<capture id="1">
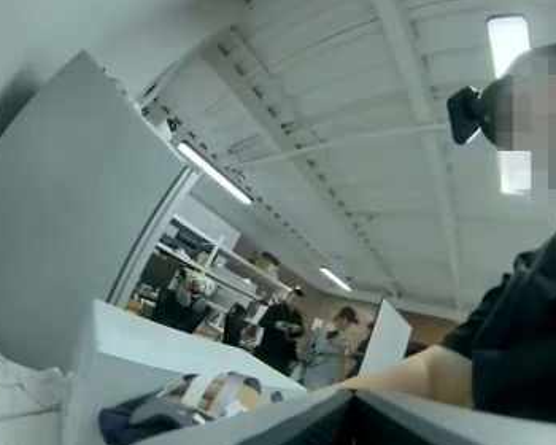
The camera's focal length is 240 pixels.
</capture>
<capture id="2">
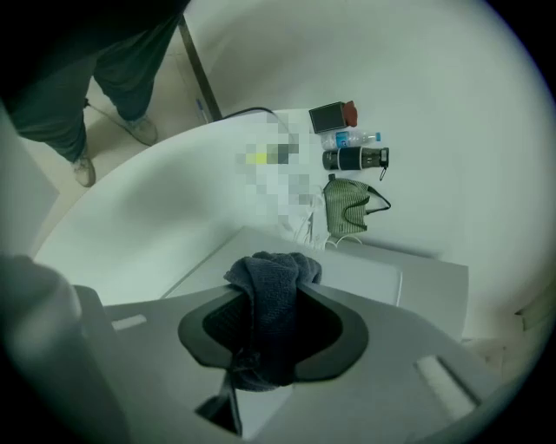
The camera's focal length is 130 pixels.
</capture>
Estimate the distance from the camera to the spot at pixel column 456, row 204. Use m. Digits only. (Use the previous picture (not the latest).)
2.01
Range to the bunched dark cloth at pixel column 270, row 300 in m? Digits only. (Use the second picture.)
0.09
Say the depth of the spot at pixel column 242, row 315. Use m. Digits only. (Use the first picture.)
2.53
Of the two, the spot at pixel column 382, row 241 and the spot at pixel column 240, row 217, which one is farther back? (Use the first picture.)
spot at pixel column 240, row 217
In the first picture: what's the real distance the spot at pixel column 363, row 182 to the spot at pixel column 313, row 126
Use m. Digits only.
0.79
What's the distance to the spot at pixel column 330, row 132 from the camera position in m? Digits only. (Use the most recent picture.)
0.45
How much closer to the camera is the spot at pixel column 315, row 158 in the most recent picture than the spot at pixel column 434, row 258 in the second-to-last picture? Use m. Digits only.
2.48
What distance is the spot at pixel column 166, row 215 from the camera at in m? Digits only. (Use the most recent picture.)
0.16
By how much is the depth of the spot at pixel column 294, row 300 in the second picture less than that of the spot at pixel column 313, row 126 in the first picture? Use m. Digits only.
2.17
